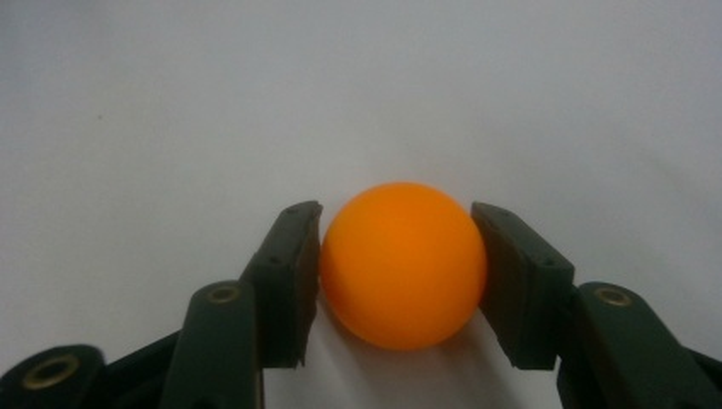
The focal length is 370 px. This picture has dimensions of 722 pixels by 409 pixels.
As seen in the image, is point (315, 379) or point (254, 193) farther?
point (254, 193)

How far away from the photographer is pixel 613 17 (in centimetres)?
16.3

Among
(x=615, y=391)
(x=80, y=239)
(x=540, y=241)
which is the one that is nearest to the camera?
(x=615, y=391)

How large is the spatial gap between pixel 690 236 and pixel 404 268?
10.7cm

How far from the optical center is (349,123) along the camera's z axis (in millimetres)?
142

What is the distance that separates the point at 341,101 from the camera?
146 millimetres

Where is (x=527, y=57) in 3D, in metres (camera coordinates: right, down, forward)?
(0.070, -0.062, 0.154)

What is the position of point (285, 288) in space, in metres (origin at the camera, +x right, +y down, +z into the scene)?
(-0.014, 0.015, 0.067)

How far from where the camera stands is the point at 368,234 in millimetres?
78

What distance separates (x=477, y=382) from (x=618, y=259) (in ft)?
0.197

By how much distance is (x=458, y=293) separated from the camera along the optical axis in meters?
0.077

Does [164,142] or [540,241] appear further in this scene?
[164,142]

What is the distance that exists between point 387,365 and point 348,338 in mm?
13

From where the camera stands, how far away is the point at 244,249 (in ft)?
0.395

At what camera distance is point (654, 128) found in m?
0.137

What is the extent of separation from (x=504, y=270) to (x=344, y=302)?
0.034 metres

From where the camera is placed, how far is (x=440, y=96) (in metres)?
0.146

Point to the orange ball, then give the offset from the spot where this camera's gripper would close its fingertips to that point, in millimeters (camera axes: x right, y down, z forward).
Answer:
(402,263), offset (0, 5, -38)
